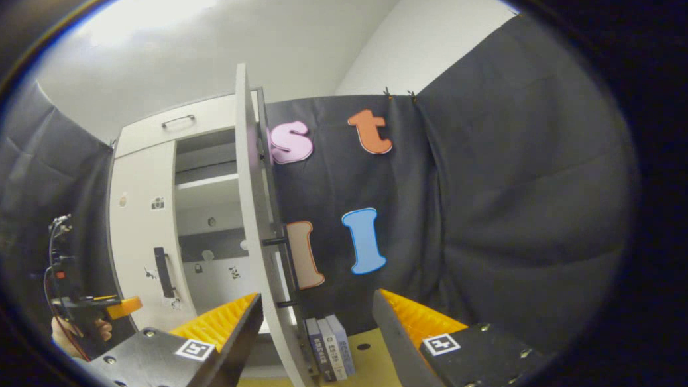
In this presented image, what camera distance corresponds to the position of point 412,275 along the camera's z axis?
2.756ft

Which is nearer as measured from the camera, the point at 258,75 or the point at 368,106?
the point at 368,106

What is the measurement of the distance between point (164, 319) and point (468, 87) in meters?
1.367

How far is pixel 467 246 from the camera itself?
0.760m

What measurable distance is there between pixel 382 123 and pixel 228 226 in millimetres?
872

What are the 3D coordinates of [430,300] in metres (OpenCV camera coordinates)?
(0.432, 0.560, 0.837)

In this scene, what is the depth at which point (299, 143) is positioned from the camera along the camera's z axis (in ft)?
2.978

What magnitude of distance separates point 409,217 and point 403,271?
26.2 cm

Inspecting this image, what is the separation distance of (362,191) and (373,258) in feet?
1.050

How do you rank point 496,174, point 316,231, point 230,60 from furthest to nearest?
point 230,60 > point 316,231 > point 496,174

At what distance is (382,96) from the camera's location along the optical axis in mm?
1094

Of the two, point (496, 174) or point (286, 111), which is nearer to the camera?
point (496, 174)

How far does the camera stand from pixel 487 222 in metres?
0.675

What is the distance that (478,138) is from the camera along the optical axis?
27.22 inches

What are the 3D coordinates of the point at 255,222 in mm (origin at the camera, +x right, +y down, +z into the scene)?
(-98, 36, 220)

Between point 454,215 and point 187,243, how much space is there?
1092 millimetres

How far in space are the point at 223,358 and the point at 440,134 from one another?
106.1cm

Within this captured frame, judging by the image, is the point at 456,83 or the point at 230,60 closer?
the point at 456,83

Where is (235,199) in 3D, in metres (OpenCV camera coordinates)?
(-0.381, 0.019, 0.683)

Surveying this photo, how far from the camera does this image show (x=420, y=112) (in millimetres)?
1024

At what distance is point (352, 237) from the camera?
2.775 ft

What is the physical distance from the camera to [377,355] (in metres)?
0.587

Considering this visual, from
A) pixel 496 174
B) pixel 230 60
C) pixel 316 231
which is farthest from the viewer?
pixel 230 60
